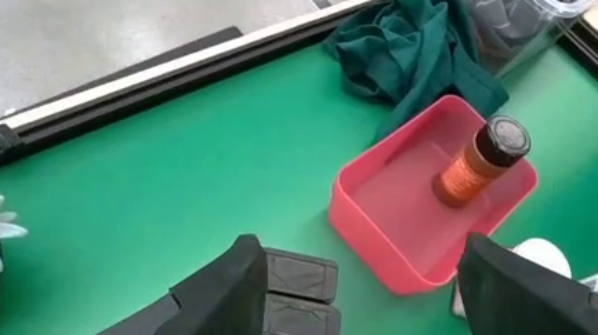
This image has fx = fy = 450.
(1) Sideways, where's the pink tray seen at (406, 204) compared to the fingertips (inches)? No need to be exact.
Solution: Best guess: 3 inches right.
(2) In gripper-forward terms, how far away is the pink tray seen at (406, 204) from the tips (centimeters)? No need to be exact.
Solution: 33 centimeters.
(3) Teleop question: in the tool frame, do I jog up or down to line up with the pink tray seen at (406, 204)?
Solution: Move the gripper down.
